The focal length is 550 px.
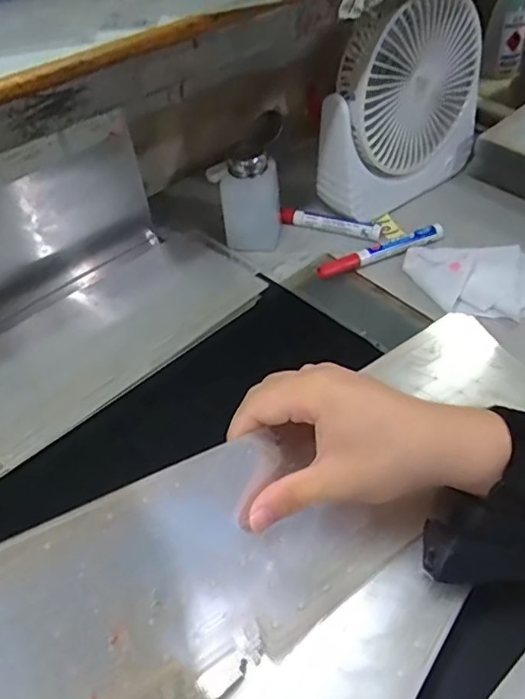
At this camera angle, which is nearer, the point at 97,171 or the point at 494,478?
the point at 494,478

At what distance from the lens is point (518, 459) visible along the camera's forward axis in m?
0.286

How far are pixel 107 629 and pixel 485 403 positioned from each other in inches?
11.74

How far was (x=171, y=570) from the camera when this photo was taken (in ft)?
0.931

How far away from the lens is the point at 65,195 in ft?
1.812

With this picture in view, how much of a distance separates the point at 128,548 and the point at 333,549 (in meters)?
0.125

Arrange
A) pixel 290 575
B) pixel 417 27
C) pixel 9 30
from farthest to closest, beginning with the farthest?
pixel 417 27 > pixel 9 30 > pixel 290 575

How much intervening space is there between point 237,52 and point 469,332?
27.2cm

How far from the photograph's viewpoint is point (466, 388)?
1.351 feet

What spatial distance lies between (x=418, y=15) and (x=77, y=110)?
13.24 inches

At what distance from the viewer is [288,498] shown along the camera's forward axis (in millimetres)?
304

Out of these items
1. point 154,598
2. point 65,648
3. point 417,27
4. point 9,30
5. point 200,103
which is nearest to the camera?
point 65,648

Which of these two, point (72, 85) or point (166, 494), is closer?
point (166, 494)

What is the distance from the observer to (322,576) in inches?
12.56

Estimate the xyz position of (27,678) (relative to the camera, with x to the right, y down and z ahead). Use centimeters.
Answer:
(-10.3, 14.4, 23.7)

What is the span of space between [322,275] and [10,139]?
318 mm

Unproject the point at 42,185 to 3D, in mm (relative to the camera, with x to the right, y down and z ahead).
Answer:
(-207, -154, 531)

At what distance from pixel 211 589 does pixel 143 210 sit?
0.440m

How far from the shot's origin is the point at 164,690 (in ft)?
0.862

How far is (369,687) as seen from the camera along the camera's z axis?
283mm

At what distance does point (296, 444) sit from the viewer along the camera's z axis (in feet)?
1.084

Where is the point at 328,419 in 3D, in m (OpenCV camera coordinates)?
(0.036, 0.038, 0.298)
